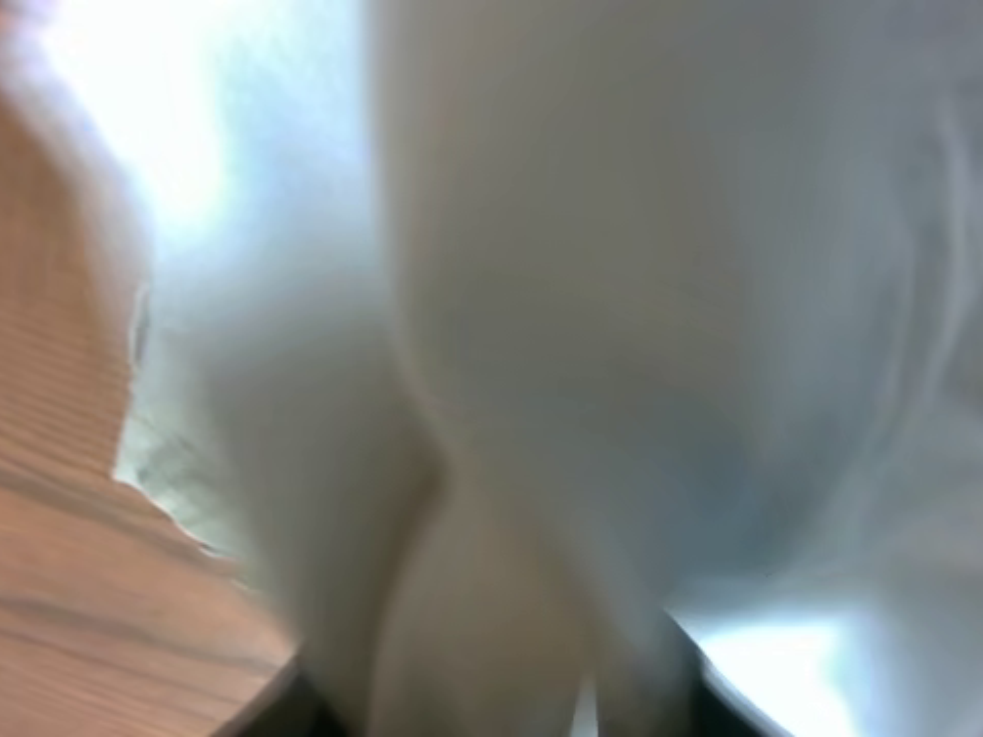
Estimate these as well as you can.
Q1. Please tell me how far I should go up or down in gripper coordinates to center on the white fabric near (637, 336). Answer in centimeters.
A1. For the arm to point straight at the white fabric near (637, 336), its up/down shift in the tool frame is 3.6cm down.

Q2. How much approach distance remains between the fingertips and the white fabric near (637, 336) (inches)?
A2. The approach depth from the fingertips to the white fabric near (637, 336) is about 7.1in.

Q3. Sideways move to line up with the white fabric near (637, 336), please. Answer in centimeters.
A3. For the fingers to line up with the white fabric near (637, 336), the hand should shift 6.4cm to the right.

